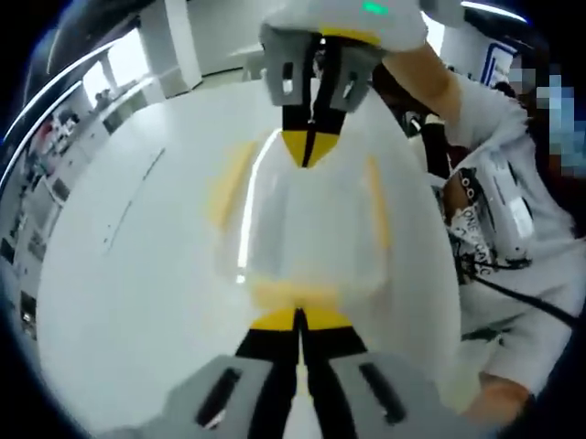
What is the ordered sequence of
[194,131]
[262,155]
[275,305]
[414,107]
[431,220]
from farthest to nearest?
[414,107] > [194,131] > [262,155] > [431,220] > [275,305]

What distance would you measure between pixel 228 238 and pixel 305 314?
0.159 metres

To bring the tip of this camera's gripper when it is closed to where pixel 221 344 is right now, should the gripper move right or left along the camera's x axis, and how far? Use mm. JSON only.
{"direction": "left", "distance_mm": 76}

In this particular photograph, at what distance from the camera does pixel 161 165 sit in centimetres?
32.0

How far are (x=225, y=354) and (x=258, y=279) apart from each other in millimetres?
92

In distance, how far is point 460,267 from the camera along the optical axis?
208 mm

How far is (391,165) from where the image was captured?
290mm

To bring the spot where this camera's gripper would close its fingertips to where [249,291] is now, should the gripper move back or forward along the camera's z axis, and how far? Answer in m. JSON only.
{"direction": "forward", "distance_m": 0.066}

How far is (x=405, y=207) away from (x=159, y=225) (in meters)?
0.361

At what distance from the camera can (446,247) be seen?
20.5cm

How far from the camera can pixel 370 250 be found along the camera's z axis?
211 mm

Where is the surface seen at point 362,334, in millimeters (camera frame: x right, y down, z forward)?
(65, 115, 161)

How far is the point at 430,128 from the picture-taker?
2.388 feet

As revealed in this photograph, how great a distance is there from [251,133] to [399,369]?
0.402 metres

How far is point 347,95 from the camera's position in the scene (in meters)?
0.114

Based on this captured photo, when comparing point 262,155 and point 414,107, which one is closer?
point 262,155

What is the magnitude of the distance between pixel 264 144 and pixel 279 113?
12.9 cm

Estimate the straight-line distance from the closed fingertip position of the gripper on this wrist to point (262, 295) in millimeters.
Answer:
77

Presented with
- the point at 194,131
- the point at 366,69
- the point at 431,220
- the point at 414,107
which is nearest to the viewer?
the point at 366,69

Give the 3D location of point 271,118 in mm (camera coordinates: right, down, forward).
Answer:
(-57, -223, 383)

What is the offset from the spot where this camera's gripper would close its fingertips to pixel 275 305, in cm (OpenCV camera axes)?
(-2.0, 3.7, 5.7)

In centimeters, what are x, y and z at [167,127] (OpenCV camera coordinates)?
(-38.3, -27.0, 42.6)

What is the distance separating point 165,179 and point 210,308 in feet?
0.842

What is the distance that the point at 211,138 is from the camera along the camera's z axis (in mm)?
355

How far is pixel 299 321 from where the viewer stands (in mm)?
98

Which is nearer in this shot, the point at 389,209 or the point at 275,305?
the point at 275,305

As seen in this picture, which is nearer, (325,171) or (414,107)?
(325,171)
